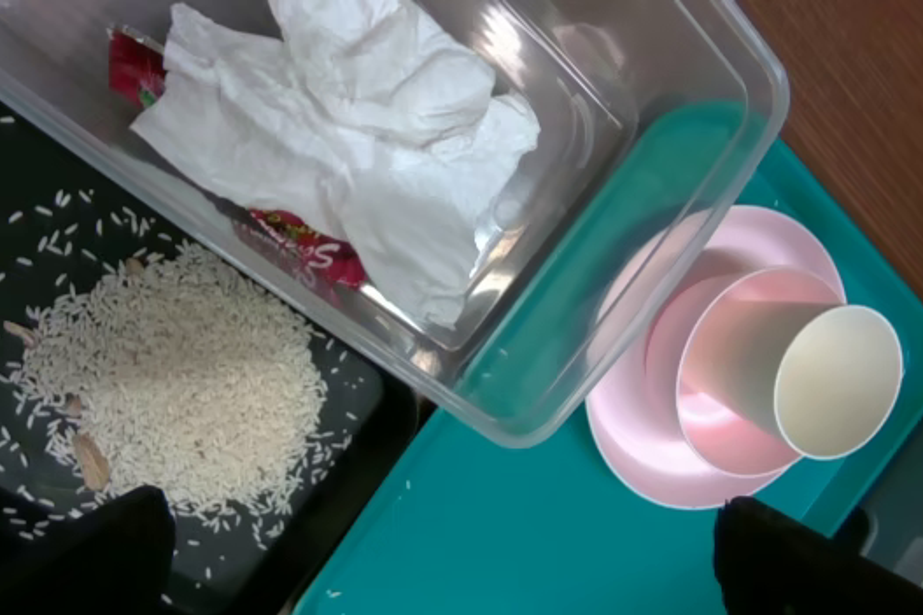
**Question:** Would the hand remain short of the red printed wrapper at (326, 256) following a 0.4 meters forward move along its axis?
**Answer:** no

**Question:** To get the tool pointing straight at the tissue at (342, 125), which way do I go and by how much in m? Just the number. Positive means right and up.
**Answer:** (-0.042, +0.041)

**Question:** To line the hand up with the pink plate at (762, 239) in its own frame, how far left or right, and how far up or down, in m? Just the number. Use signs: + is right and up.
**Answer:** (+0.190, -0.035)

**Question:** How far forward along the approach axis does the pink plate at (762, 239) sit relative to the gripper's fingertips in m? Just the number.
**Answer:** 0.255

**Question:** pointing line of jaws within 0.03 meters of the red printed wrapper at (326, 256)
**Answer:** no

